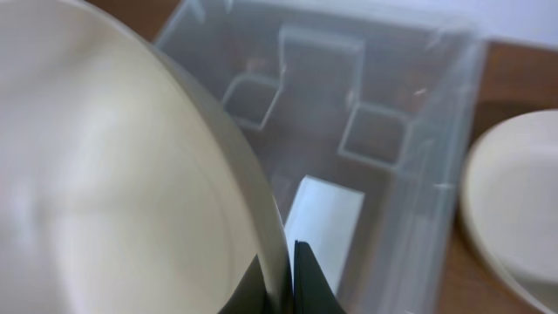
Let me know the depth of the spot at (404, 211). I need it in mm. I'd estimate 306 millimeters.
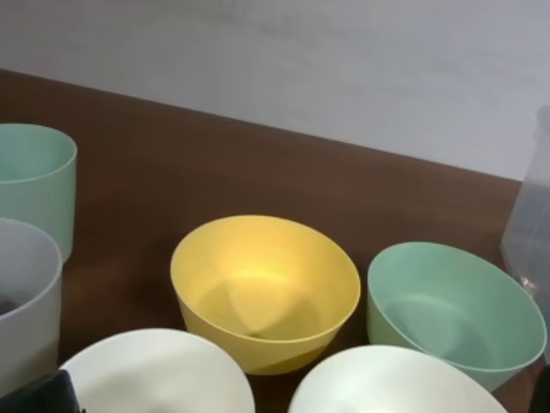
Let me know the depth of the spot at (455, 114). I need it in mm. I'd estimate 570 millimeters.
